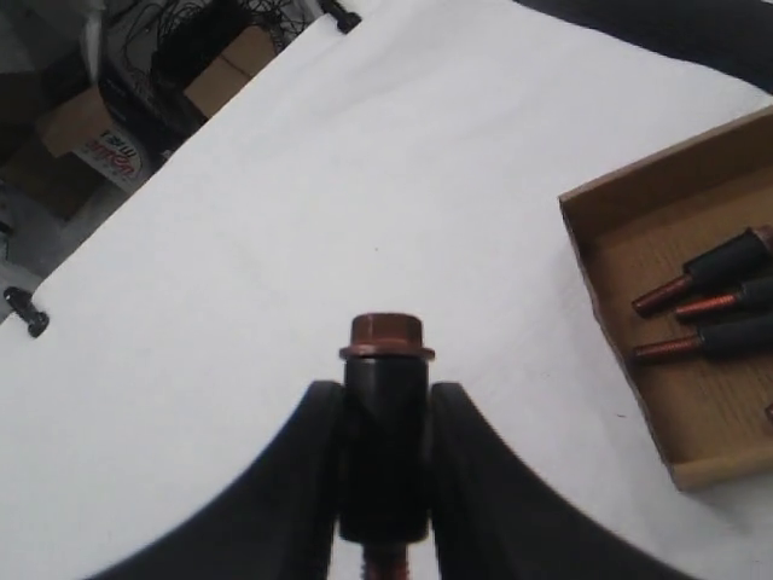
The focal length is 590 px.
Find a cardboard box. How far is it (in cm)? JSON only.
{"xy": [245, 57], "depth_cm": 185.3}
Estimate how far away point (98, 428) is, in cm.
45.5
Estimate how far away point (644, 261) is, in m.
0.33
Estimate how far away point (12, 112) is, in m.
1.88
